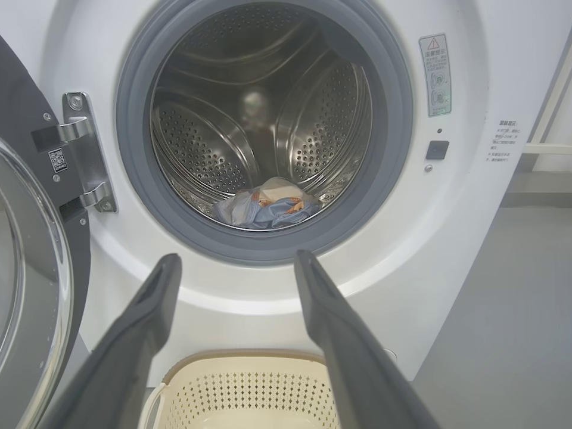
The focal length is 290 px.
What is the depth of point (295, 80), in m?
0.601
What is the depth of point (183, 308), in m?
0.421
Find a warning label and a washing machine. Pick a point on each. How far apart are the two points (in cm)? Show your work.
Warning label: at (435, 55), depth ≈ 28.3 cm
Washing machine: at (75, 118), depth ≈ 30.5 cm
Difference in the image plane ≈ 37.4 cm
Depth difference = 30.5 - 28.3 = 2.2 cm
Straight-line distance = √(difference in the image plane² + depth difference²) = √(37.4² + 2.2²) = 37.5 cm
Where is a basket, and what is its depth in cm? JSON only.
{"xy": [260, 389], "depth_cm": 48.4}
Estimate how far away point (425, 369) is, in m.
0.562
